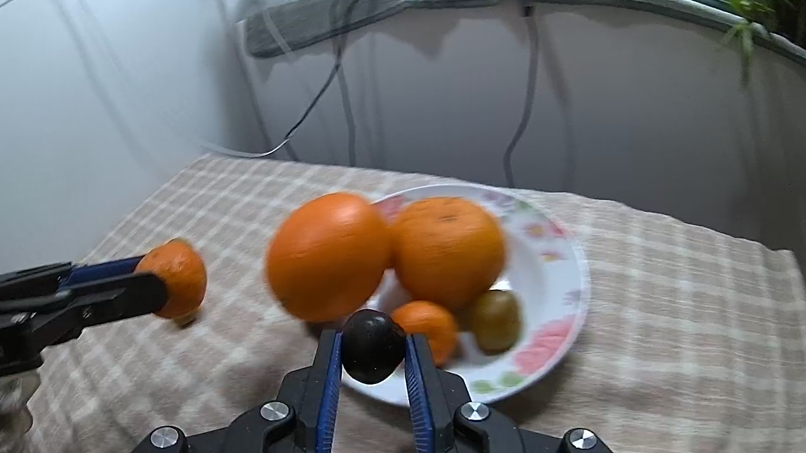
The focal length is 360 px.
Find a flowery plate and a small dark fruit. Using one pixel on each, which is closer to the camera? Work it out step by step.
Flowery plate: pixel (554, 345), depth ≈ 16.2 cm
Small dark fruit: pixel (373, 345), depth ≈ 11.2 cm
Depths: 11.2 < 16.2
Answer: small dark fruit
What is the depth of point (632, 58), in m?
0.276
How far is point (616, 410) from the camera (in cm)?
14.9
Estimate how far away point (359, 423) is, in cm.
18.3
